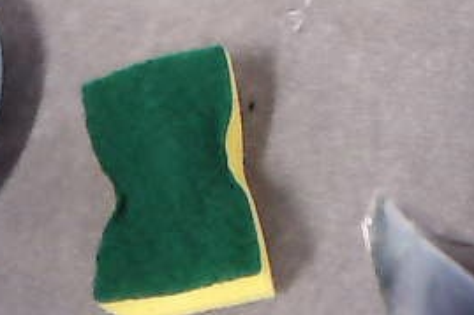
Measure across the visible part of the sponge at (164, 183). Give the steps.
True span ≈ 10.3 cm
Edges: (142, 62), (188, 314)
Span in the image = √((188 - 142)² + (314 - 62)²) = 256 px
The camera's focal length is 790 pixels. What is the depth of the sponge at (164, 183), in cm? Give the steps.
Depth = focal length · true span / span in the image = 790 · 10.3 / 256 = 31.8 cm
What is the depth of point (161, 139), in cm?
31.7
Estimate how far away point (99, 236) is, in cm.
34.8
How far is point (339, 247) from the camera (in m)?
0.306
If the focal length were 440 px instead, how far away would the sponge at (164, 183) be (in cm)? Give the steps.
Depth = focal length · true span / span in the image = 440 · 10.3 / 256 = 17.7 cm
